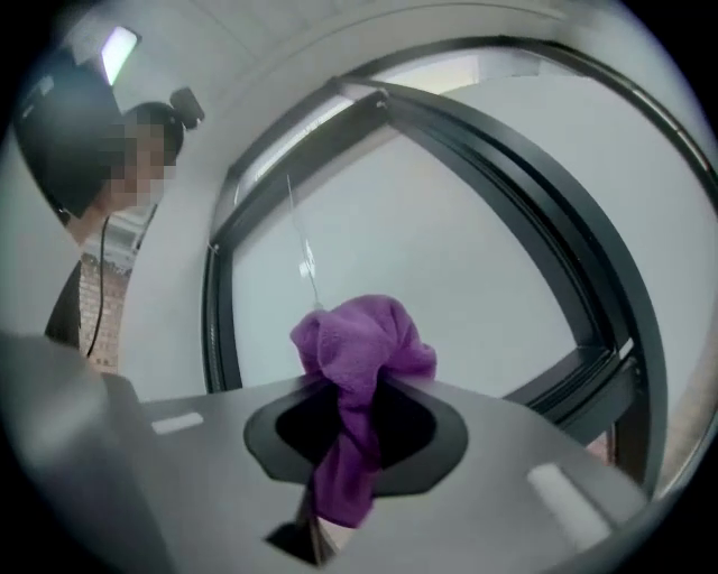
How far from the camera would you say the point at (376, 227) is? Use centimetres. 39.1 centimetres
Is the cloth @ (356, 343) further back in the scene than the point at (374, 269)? No
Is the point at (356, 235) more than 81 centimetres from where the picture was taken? No
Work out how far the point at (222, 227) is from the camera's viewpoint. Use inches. 23.1 inches
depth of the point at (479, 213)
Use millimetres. 295 millimetres
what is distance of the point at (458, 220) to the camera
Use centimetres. 31.3 centimetres
